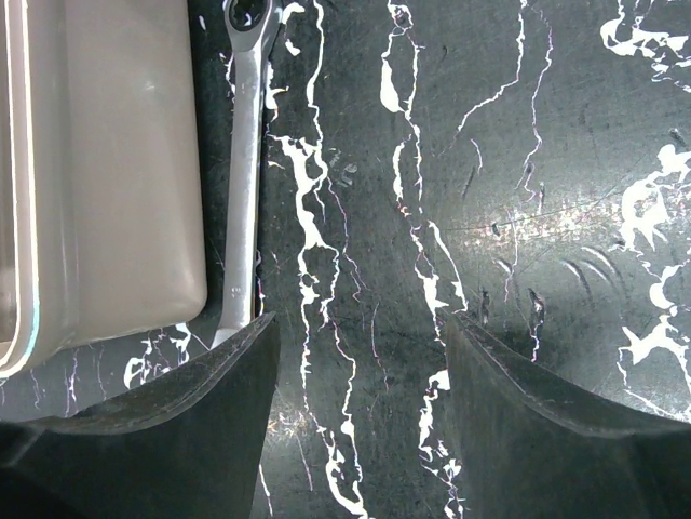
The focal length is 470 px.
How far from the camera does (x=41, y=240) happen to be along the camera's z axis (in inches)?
6.68

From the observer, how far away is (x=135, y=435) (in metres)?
0.059

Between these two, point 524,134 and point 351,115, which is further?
point 351,115

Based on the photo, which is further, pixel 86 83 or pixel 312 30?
pixel 312 30

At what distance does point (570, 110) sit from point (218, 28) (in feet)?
0.666

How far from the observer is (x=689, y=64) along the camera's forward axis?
0.570 feet

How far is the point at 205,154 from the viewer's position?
10.91 inches

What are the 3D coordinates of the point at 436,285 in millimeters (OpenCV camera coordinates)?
(42, 12, 214)

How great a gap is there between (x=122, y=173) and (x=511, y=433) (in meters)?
0.201

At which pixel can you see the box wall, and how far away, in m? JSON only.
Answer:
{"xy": [114, 162], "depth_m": 0.213}

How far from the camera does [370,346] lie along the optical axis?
227 millimetres

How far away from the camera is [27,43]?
0.574 ft

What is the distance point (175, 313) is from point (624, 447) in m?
0.227

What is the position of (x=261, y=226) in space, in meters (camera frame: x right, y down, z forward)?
(-0.045, -0.018, 0.258)

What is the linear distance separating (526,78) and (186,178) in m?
0.178

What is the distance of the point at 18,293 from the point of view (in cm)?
16.7

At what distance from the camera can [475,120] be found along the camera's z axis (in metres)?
0.209

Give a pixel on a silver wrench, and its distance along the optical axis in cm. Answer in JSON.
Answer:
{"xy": [245, 162], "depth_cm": 25.8}
